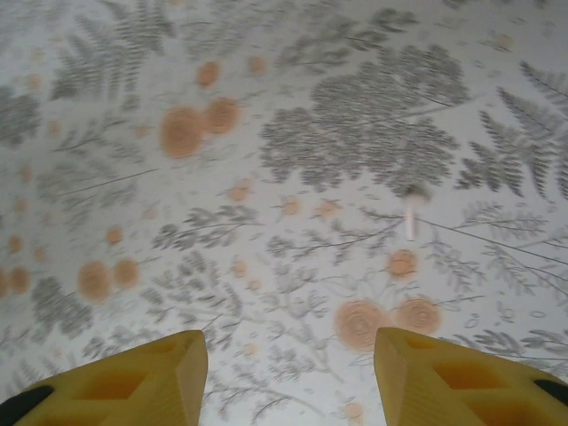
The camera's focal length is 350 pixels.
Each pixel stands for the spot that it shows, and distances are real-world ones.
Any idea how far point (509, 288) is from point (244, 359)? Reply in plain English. I get 20.7 cm.
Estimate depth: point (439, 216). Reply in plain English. Approximately 24.0 cm.
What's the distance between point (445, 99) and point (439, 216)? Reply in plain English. They're about 8.0 cm apart.
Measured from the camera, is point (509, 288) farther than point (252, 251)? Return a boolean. false
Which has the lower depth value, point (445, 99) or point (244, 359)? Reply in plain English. Looks like point (445, 99).
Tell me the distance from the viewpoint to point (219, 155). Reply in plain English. 29.3 cm or so.
